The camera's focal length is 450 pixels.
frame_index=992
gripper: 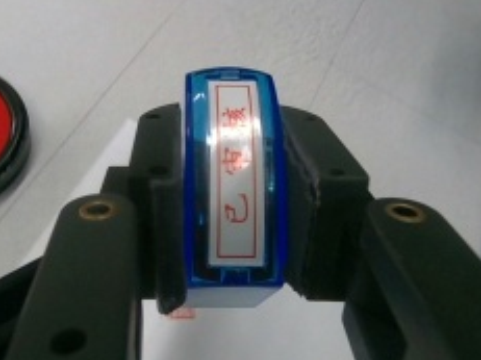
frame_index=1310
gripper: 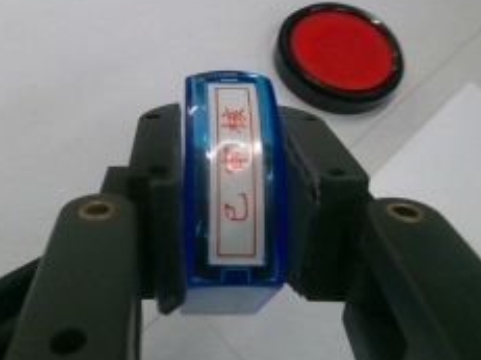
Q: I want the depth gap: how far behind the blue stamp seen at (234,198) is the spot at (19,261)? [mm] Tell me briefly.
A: Close to 76 mm.
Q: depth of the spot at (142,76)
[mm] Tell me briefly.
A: Depth: 230 mm.
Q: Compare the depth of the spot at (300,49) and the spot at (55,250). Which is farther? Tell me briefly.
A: Looks like the spot at (300,49).
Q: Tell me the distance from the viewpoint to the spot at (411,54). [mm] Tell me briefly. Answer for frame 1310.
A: Maybe 272 mm.
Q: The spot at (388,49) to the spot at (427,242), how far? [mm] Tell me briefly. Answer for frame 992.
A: Just about 238 mm.
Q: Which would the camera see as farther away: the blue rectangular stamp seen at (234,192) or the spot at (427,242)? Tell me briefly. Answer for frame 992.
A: The blue rectangular stamp seen at (234,192).
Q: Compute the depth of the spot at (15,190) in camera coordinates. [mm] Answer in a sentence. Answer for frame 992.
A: I'd say 180 mm.
